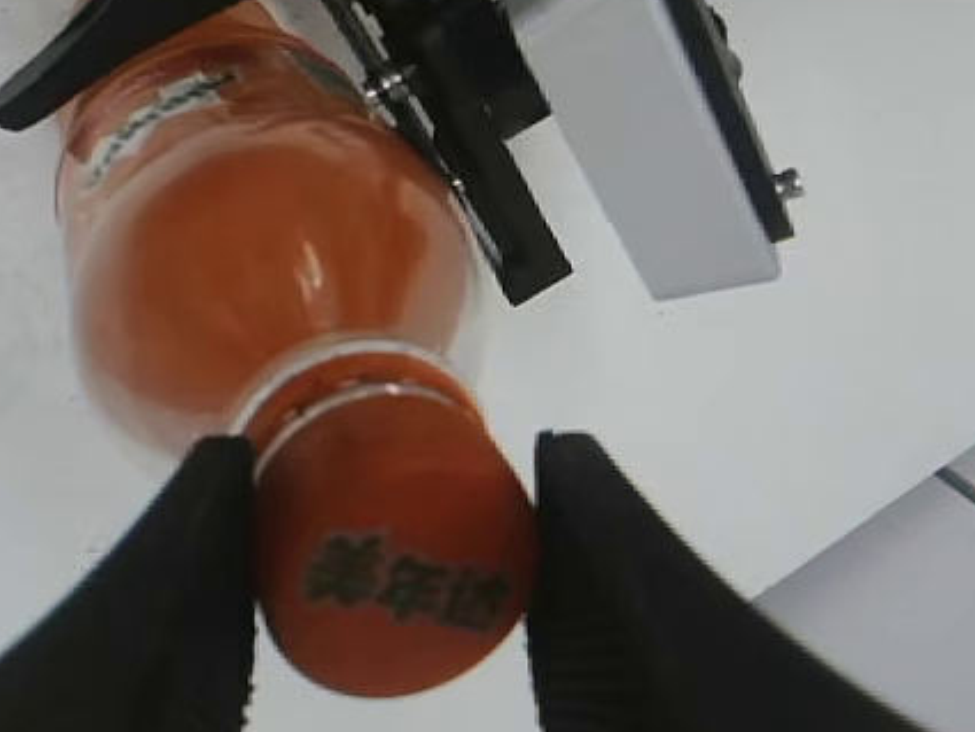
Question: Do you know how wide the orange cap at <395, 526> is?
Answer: approximately 2.7 cm

